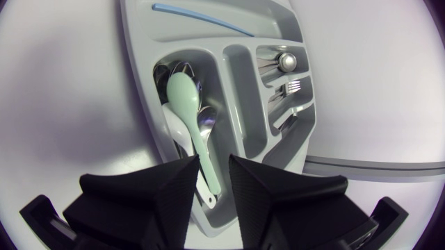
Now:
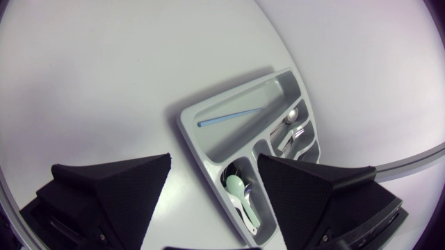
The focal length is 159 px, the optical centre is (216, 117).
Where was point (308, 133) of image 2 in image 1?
[304, 93]
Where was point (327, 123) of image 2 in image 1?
[322, 101]
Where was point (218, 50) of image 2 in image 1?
out of view
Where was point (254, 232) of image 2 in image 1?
[211, 205]
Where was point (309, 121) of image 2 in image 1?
[308, 77]
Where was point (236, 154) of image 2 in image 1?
[194, 41]
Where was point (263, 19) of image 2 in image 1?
out of view
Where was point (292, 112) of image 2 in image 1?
[290, 58]
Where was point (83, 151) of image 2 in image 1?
out of view
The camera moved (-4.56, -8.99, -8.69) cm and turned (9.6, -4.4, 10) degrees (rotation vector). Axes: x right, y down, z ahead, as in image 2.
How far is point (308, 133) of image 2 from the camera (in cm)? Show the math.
Match in image 1: (304, 93)
Lens distortion: too large to triangulate
Estimated depth: about 40.9 cm
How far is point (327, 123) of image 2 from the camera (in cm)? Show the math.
Match in image 1: (322, 101)
Lens distortion: too large to triangulate
Estimated depth: about 63.5 cm
